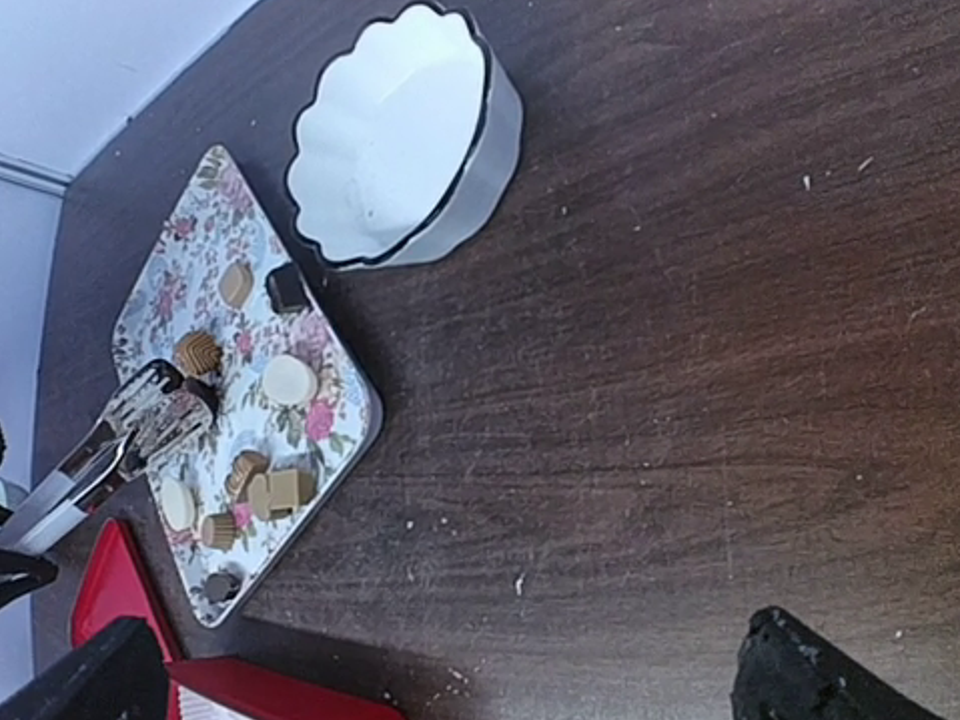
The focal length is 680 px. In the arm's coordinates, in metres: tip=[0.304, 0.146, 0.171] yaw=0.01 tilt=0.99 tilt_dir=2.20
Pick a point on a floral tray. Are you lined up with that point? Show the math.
Floral tray: at (217, 227)
Where the gripper would land if lowered straight down: (755, 568)
Offset right in the image ≈ -0.350 m
Offset up in the image ≈ 0.236 m
Image right, in the arm's axes = (cos(yaw), sin(yaw)) = (cos(0.01), sin(0.01)) = (1.000, 0.010)
Image up, in the arm's axes = (-sin(yaw), cos(yaw)) = (-0.010, 1.000)
Move = offset right × image right + offset up × image up = -0.350 × (1.000, 0.010) + 0.236 × (-0.010, 1.000) = (-0.352, 0.232) m
New position = tip + move = (0.304, 0.146) + (-0.352, 0.232) = (-0.048, 0.378) m
Distance to move = √((-0.352)² + 0.232²) = 0.422 m
Lined up (within 0.02 m)? 0.422 ≥ 0.02, so no
